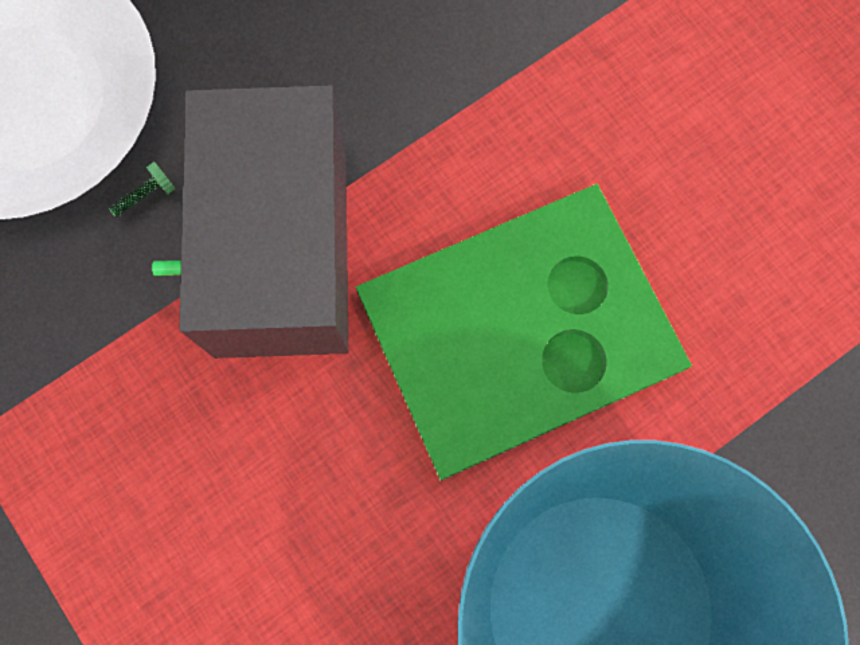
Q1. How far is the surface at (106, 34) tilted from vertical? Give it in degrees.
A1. about 61 degrees

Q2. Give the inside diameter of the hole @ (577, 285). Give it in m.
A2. about 0.034 metres

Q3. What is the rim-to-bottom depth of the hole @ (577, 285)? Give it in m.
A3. about 0.010 metres

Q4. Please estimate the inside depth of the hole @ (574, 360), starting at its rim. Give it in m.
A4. about 0.012 metres

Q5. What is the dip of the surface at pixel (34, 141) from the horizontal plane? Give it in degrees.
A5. about 0 degrees

